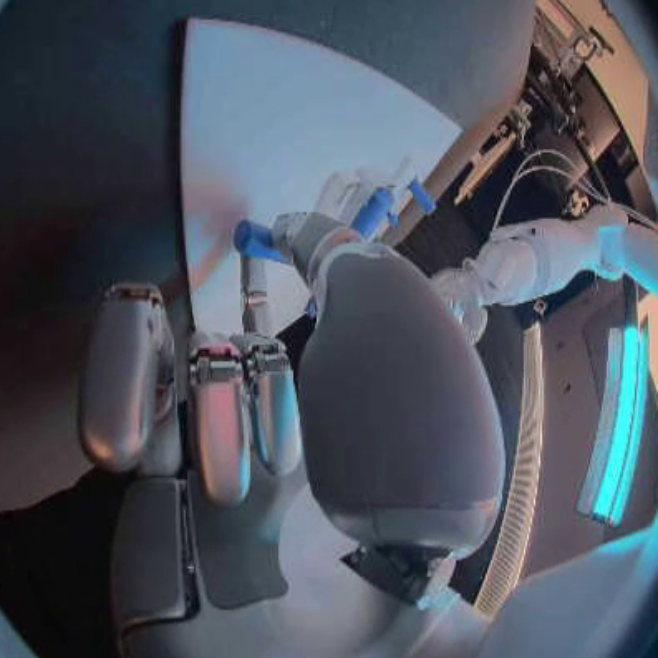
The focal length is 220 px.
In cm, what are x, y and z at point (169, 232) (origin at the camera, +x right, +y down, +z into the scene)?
(-7.7, -3.7, 8.5)

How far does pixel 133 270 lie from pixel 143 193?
38 mm

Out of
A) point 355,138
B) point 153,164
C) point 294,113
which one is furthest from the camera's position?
point 355,138

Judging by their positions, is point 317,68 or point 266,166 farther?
point 266,166

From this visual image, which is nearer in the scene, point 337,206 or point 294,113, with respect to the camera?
point 294,113

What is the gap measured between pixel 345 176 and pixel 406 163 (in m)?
0.12

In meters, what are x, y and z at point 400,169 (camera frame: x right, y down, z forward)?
(0.084, -0.140, 0.218)

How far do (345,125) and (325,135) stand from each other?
0.63 inches

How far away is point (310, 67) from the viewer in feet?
0.22

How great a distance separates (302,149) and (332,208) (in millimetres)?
59

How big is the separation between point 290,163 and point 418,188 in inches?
8.61

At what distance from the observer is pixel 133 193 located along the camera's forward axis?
0.184 feet

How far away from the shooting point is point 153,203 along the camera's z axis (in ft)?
0.22

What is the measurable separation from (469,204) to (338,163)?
2.09 meters

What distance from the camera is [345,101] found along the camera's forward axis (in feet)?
0.31

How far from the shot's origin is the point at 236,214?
108mm

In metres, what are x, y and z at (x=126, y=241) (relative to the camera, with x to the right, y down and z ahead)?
(-0.087, -0.030, 0.067)

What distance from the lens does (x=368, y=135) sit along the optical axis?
0.13 m

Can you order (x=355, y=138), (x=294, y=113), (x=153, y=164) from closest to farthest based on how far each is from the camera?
1. (x=153, y=164)
2. (x=294, y=113)
3. (x=355, y=138)

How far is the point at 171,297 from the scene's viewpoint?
0.12m

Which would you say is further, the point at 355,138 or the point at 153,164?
the point at 355,138

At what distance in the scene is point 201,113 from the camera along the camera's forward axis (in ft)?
0.17

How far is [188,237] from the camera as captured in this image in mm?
92
